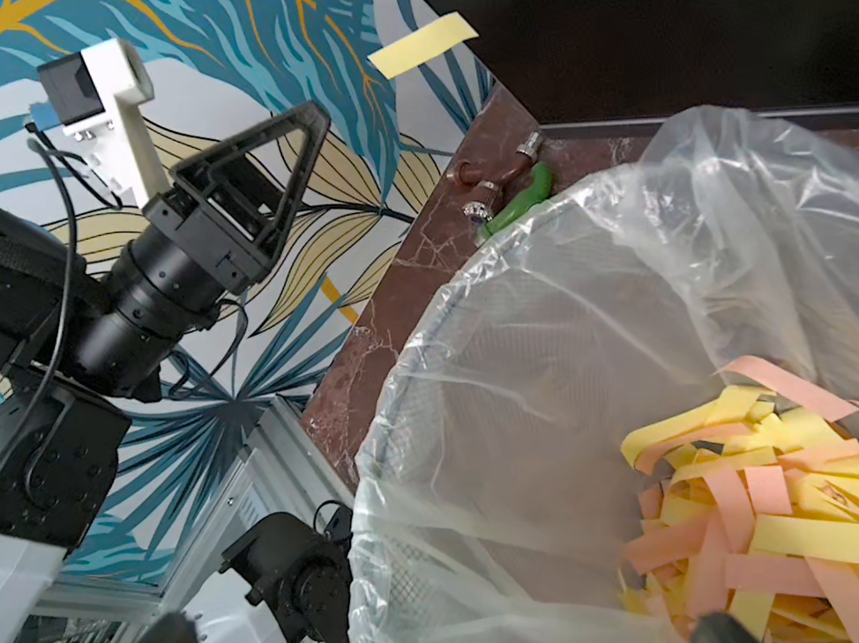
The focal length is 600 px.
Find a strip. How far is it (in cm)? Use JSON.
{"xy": [758, 369], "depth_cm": 31.0}
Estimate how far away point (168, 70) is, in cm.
58.0
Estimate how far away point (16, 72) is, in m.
0.512
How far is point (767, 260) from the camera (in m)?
0.219
